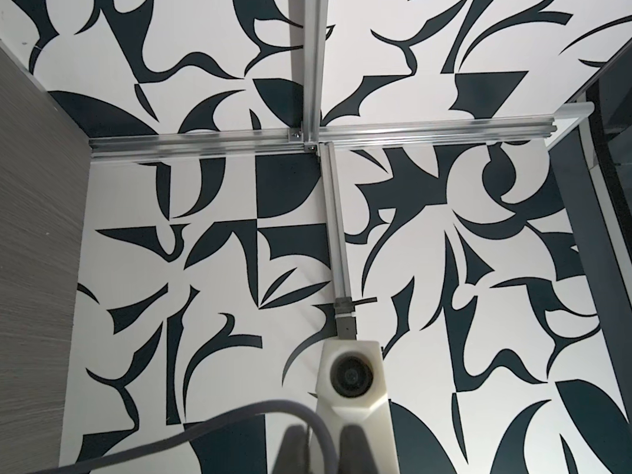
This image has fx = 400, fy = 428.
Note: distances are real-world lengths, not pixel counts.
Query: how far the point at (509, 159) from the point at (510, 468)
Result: 55.0 cm
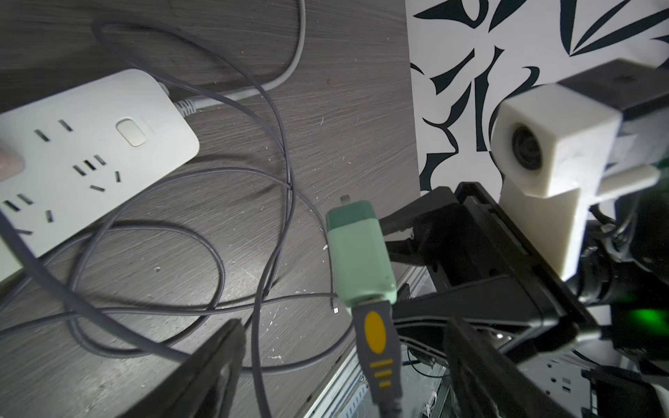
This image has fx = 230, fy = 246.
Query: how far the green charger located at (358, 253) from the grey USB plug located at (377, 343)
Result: 3.3 cm
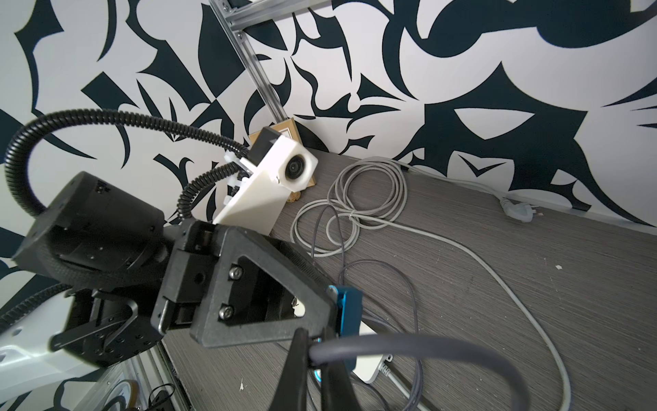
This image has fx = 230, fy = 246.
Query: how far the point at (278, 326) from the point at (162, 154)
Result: 63.2 cm
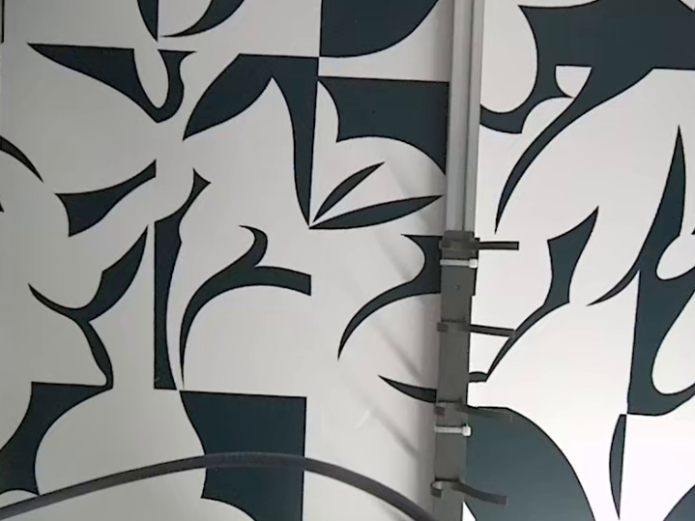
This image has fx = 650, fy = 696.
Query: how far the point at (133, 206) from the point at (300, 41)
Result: 23.8 cm
